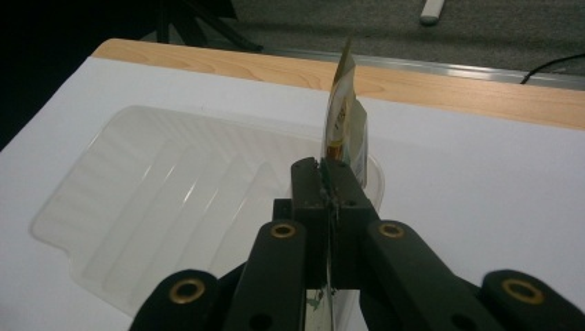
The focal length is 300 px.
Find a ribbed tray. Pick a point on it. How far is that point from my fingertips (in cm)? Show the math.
Where the fingertips would meet: pixel (315, 182), depth ≈ 11.2 cm
Ribbed tray: pixel (159, 186), depth ≈ 25.9 cm
Forward = object depth − fingertip depth = 25.9 − 11.2 = 14.7 cm
Right of the fingertips ≈ -12.3 cm
Down from the fingertips ≈ 1.2 cm
Total distance = √(forward² + right² + down²) = √(14.7² + (-12.3)² + 1.2²) = 19.2 cm
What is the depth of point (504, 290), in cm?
5.4
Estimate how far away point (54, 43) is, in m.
1.00
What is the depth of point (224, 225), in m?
0.25
